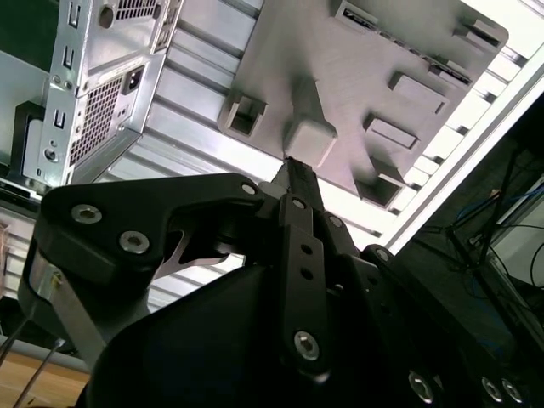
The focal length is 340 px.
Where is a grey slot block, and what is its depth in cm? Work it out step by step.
Location: (403, 85)
Edge pixels: (391, 79), (443, 106)
Apparent size = sqrt((443 - 391)**2 + (106 - 79)**2) = 59 px
True size ~ 6.0 cm
Distance = focal length * true size / apparent size = 340 * 6.0 / 59 = 34.6 cm
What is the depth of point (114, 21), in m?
0.19
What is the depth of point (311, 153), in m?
0.23
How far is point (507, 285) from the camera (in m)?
1.16
